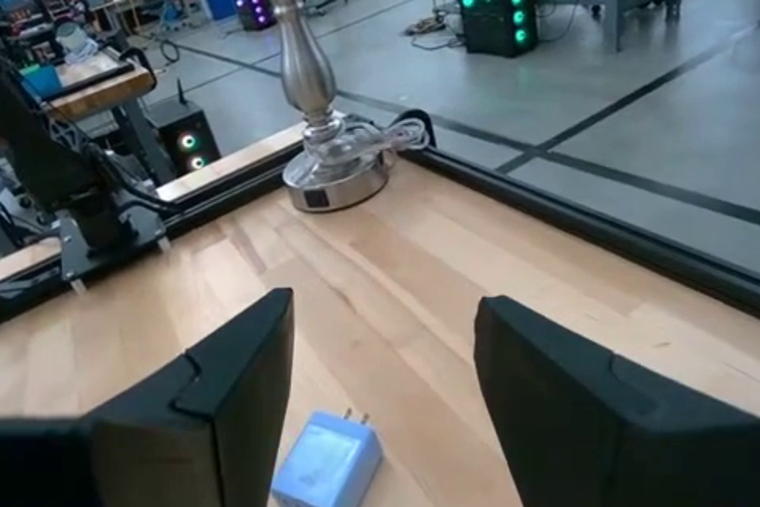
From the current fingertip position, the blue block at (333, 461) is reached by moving 0.015 m to the left, 0.178 m down and 0.133 m forward.
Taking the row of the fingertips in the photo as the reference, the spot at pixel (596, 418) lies below it.
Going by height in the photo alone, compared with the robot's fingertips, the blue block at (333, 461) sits lower.
